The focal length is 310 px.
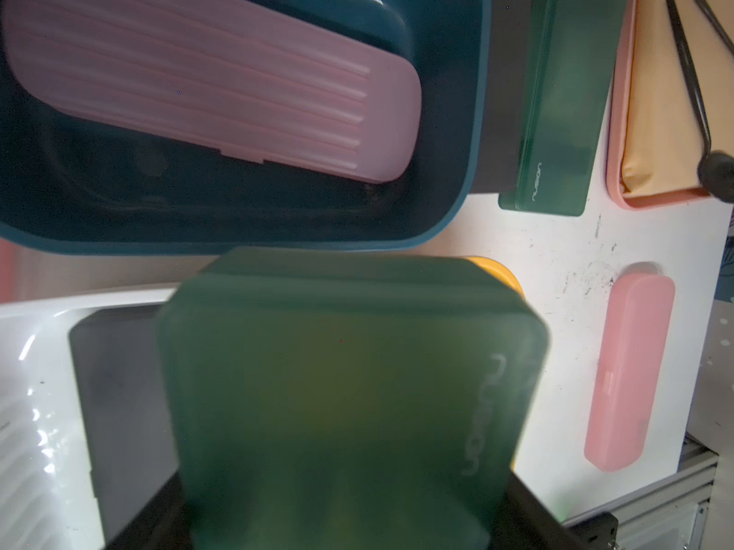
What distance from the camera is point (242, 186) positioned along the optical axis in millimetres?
194

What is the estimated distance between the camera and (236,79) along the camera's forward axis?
16.4 centimetres

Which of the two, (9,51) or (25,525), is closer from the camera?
(9,51)

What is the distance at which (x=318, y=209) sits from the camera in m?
0.22

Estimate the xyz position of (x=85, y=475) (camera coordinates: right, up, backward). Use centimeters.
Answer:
(-18.7, -12.5, -19.2)

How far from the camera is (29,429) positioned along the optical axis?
174 mm

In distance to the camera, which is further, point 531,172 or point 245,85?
point 531,172

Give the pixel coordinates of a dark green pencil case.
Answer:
(345,381)

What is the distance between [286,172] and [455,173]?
108 millimetres

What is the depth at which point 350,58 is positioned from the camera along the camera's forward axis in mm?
184

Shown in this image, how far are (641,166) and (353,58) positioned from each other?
29.4 centimetres

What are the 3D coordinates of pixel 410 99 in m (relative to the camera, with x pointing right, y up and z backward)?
(0.028, 0.108, -0.203)

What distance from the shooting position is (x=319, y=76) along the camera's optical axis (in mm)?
180

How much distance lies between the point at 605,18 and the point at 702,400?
494mm

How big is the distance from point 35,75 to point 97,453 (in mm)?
192

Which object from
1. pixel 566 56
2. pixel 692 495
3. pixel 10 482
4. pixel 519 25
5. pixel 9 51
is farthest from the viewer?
pixel 692 495

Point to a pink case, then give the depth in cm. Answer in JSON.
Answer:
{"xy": [212, 90], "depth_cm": 16.1}

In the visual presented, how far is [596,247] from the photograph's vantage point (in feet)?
1.09

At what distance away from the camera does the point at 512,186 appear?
0.822 feet
